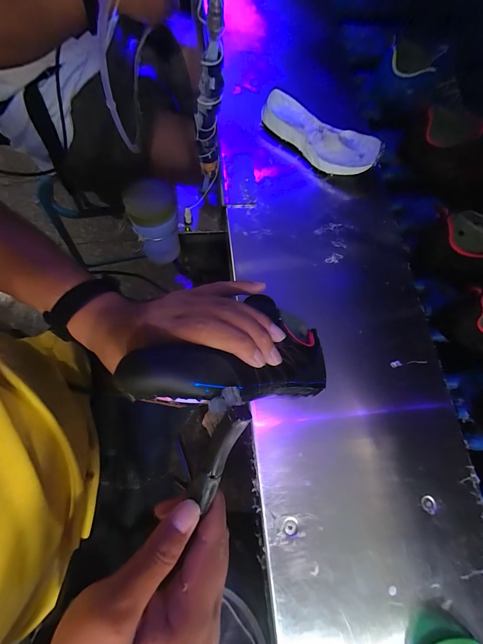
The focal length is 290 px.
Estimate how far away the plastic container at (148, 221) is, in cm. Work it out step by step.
Edges: (151, 179), (157, 264)
Physical span ≈ 14.3 cm
Span in the image = √((157 - 151)² + (264 - 179)²) = 85 px
Distance = focal length · physical span / span in the image = 290 · 14.3 / 85 = 48.8 cm
